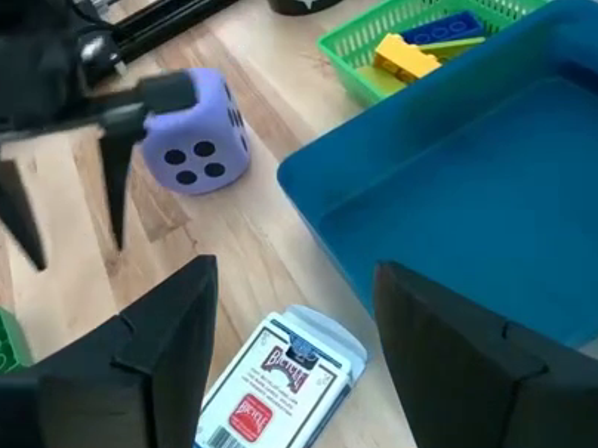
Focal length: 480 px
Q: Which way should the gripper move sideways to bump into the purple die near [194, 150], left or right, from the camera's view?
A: Left.
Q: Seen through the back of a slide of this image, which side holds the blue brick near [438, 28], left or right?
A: Left.
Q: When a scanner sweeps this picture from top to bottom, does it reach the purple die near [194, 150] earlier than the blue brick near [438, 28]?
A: No.
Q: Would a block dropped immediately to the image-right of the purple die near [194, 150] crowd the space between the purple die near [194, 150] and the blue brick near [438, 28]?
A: Yes.
